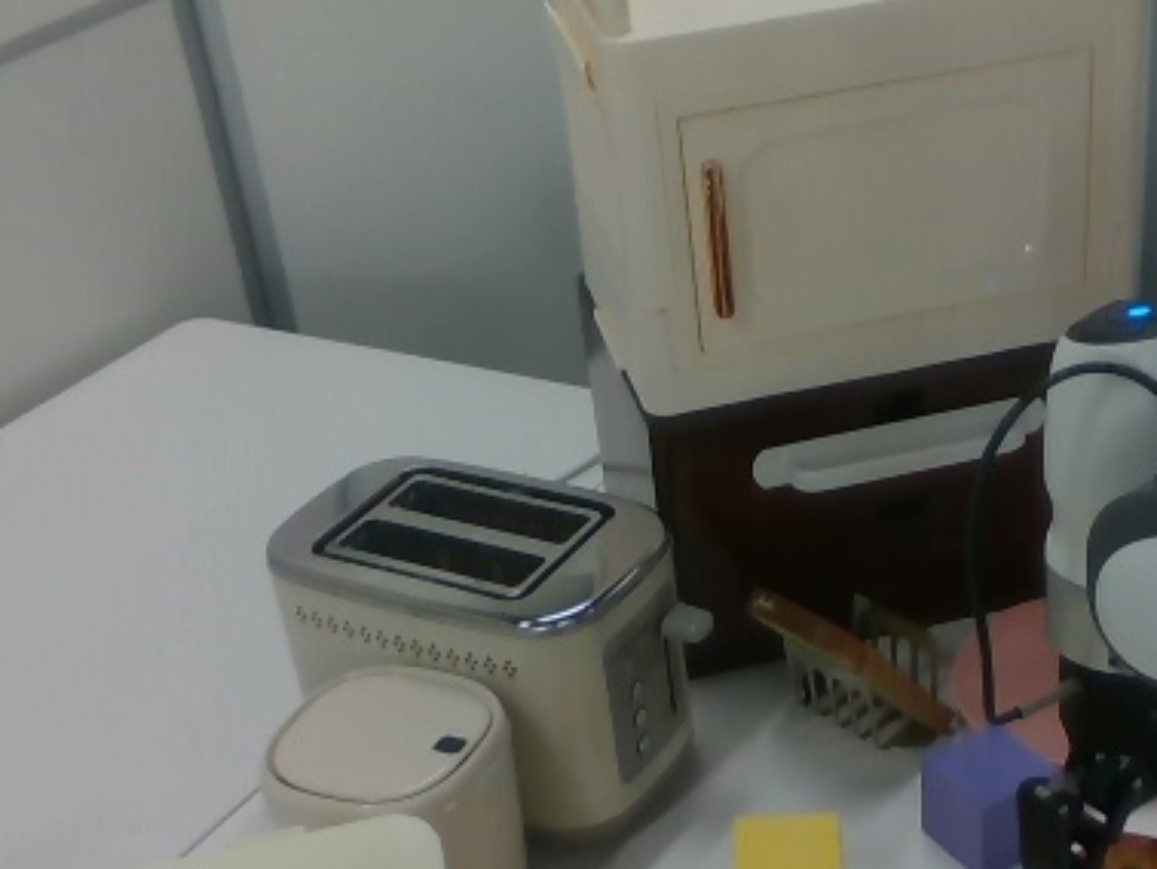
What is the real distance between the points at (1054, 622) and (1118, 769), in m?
0.095
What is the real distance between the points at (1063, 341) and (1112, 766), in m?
0.237
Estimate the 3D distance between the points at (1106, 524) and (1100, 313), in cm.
12.6
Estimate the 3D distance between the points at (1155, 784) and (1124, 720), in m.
0.077
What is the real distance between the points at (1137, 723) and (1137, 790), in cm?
5.3
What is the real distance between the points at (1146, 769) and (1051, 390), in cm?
23.1
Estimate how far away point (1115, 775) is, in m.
0.978
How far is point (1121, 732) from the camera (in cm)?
94.8
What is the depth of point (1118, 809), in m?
0.980
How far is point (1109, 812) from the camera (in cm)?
98.4
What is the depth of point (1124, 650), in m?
0.794
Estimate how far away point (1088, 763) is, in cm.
96.9
